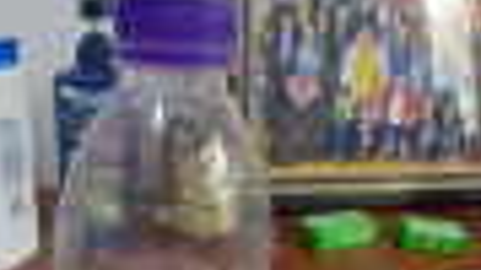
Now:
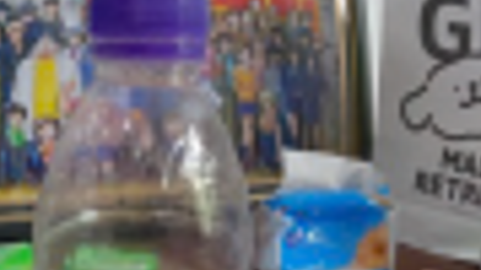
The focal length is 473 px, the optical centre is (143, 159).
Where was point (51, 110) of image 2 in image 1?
[368, 94]
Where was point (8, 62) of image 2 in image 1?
[334, 45]
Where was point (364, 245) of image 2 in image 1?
out of view
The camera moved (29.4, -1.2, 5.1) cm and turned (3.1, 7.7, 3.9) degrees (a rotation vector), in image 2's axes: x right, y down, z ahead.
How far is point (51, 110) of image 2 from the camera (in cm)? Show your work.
In image 1: (368, 94)
Lens distortion: too large to triangulate
Depth ≈ 50.9 cm
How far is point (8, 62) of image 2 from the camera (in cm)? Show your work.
In image 1: (334, 45)
Lens distortion: too large to triangulate
Depth ≈ 49.7 cm
